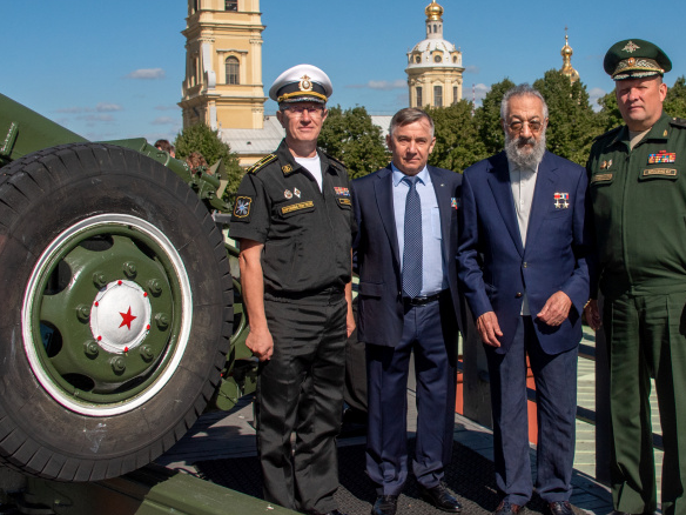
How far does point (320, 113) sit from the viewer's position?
3.65m

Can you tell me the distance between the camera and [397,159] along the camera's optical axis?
3953 millimetres

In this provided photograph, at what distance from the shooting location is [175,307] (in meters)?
2.71

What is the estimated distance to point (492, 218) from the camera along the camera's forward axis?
3743 mm

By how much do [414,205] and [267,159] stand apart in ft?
2.48

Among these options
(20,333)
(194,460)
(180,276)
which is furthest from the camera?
(194,460)

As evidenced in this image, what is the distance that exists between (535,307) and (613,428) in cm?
61

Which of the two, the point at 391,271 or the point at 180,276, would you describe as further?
the point at 391,271

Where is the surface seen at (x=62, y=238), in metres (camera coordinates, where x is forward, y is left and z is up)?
(2.44, 0.80, 0.06)

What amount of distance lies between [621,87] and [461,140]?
5830 centimetres

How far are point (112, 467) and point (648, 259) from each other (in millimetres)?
2193

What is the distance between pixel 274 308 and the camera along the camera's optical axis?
11.6ft

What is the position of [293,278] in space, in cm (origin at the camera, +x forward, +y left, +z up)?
(350, 21, -8)

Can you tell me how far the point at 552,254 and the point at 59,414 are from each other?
2174mm

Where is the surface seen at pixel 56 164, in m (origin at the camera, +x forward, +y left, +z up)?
(2.44, 0.82, 0.27)

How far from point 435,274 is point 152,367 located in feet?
5.40

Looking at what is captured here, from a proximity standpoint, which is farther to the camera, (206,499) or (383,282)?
(383,282)

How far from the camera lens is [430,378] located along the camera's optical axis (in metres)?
3.99

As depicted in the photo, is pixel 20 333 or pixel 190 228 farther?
pixel 190 228

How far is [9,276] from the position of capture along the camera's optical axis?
2277mm

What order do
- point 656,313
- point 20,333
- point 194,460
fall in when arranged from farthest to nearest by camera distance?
point 194,460 → point 656,313 → point 20,333

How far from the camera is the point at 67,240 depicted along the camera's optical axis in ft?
8.04

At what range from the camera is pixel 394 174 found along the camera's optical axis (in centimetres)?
399
